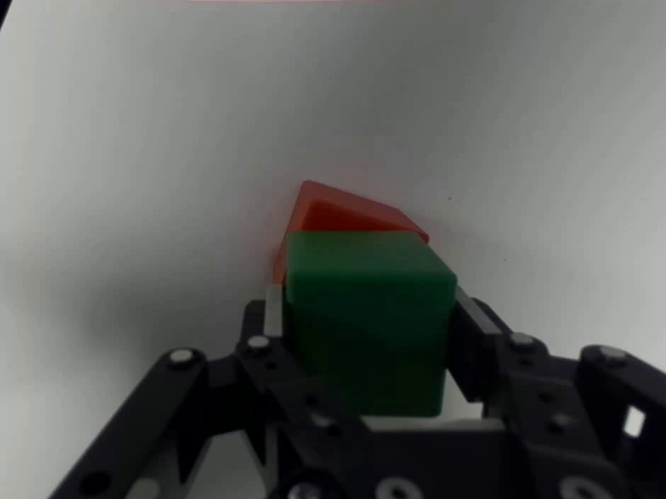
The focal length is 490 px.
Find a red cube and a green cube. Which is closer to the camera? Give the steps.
Red cube: pixel (343, 211), depth ≈ 19.5 cm
Green cube: pixel (371, 262), depth ≈ 15.2 cm
Comparison: 15.2 < 19.5
Closer: green cube
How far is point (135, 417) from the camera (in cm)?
9.8
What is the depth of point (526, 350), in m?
0.119
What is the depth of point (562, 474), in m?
0.074
